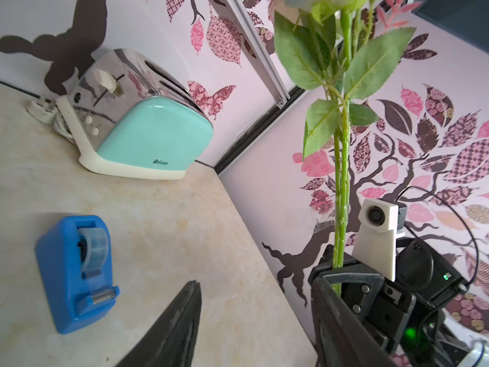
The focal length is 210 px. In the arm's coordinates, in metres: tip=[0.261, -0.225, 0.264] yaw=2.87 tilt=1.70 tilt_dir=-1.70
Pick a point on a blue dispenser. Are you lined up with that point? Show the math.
Blue dispenser: at (73, 250)
Spot straight below the gripper: below the image
Error right in the image ~ -0.095 m
Error up in the image ~ 0.131 m
Image right, in the arm's axes = (cos(yaw), sin(yaw)) = (cos(2.87), sin(2.87)) = (-0.963, 0.268)
Image up, in the arm's axes = (-sin(yaw), cos(yaw)) = (-0.268, -0.963)
Move = error right * image right + error up * image up = -0.095 * (-0.963, 0.268) + 0.131 * (-0.268, -0.963) = (0.056, -0.152) m
Target = tip + move = (0.261, -0.225) + (0.056, -0.152) = (0.317, -0.377) m
Distance to move = sqrt(0.056**2 + (-0.152)**2) = 0.162 m
Lined up (within 0.02 m)? 0.162 >= 0.02, so no
